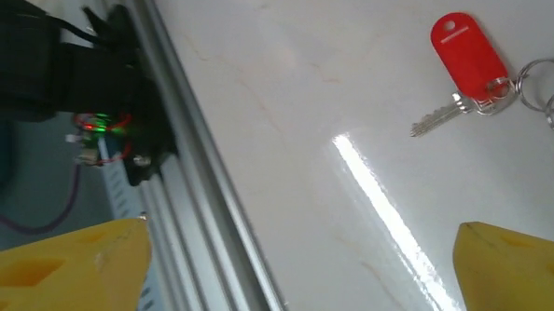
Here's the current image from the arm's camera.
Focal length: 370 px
- Measured only along the gripper's pointing direction, how far away from the fingertips is the key located at [469, 60]? In cm, please. Digits only.
= 9.6
- Measured only along the gripper's pointing direction, how far away from the fingertips is the aluminium rail located at [177, 163]? In cm, please. Digits only.
= 18.6
- Which way is the aluminium rail located at [177, 163] from the gripper, left or right?
= left
- You're looking through the wrist camera. How would you move to aim straight at the key located at [469, 60]? In cm, please. Digits only. Count right and up as positive.
= 8.0, 1.5
